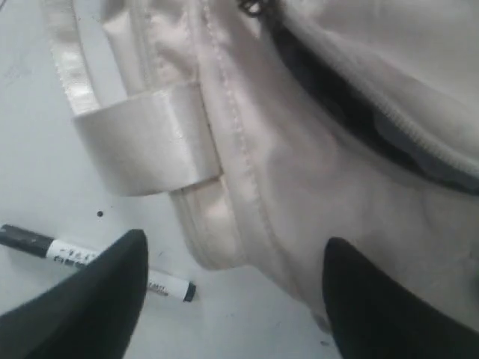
Prompt: Tell me the along-axis distance from the gripper's tips to the marker at x=52, y=250. Measure in metres. Answer in JSON.
Response: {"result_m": 0.120}

Prompt: Find the left/right offset of the marker at x=52, y=250 relative to the tips of the gripper. Measure in metres. Answer in JSON. Positive means right.
Response: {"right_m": -0.120}

